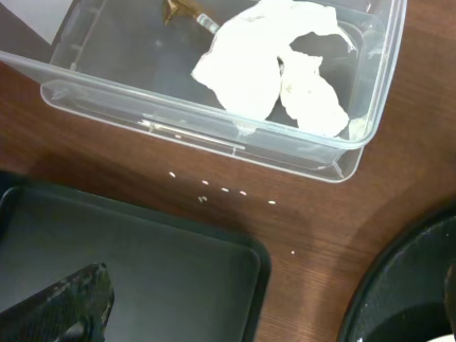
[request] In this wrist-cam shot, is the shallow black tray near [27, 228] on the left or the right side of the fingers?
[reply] left
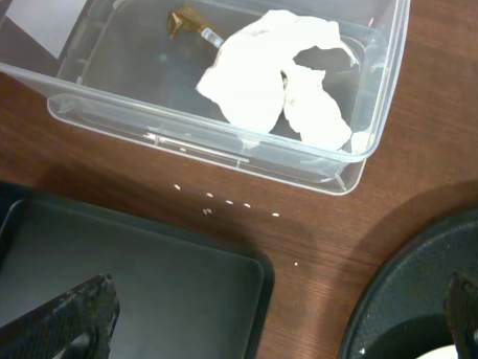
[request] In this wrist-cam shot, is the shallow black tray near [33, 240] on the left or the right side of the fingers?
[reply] left
